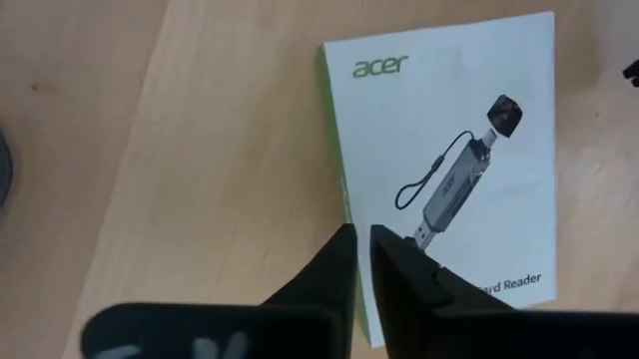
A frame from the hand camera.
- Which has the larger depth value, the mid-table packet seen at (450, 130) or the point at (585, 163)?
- The point at (585, 163), I'd say.
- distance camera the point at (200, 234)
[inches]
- Depth: 4.8 in.
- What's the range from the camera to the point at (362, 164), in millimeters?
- 113 mm, roughly.
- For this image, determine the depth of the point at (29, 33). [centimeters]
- I'd say 10.4 cm.
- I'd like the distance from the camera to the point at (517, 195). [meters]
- The depth is 0.126 m.
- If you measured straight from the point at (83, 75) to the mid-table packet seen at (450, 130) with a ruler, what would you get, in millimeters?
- roughly 128 mm
